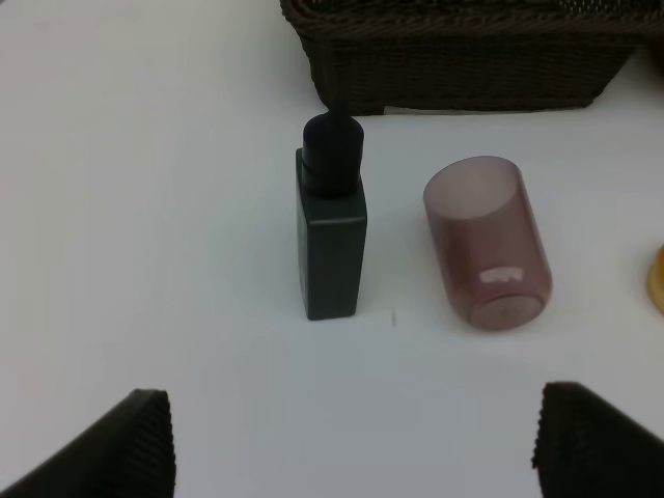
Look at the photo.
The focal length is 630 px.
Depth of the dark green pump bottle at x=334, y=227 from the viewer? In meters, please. 0.325 meters
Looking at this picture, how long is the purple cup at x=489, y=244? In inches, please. 4.4 inches
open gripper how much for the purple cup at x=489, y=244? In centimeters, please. 6.5 centimeters
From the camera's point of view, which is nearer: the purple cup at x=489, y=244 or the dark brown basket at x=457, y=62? the purple cup
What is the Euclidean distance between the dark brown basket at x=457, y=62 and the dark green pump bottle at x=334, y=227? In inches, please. 8.8 inches
